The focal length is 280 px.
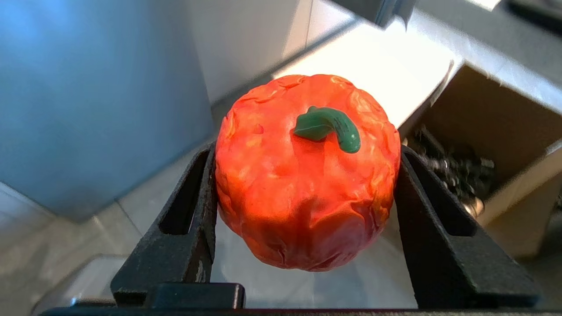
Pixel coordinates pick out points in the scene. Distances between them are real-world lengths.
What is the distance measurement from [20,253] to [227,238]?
2.205 feet

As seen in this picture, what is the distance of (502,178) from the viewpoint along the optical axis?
1082mm

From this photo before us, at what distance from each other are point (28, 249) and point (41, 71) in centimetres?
67.6

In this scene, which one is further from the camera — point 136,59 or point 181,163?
point 181,163

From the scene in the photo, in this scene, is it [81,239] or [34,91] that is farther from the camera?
[81,239]

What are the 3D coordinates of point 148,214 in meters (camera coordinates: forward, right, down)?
(1.034, -0.492, 0.205)

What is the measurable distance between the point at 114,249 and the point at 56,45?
2.202 ft

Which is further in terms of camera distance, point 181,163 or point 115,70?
point 181,163

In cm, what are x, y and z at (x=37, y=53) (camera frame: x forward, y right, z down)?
(57.9, -50.5, -21.8)

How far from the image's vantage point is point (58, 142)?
2.365 ft

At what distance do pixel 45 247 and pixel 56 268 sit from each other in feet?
0.289

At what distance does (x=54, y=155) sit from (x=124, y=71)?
287mm

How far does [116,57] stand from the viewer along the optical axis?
0.701 m

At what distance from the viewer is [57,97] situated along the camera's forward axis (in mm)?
656

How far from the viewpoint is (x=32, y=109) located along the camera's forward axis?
24.87 inches

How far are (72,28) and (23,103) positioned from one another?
0.647ft

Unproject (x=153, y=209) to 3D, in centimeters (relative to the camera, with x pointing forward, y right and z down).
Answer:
(104.8, -47.7, 19.0)

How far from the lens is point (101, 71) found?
69.5 centimetres

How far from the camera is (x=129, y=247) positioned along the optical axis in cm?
96.1

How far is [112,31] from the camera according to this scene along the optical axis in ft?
2.170

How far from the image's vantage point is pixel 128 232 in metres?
0.999
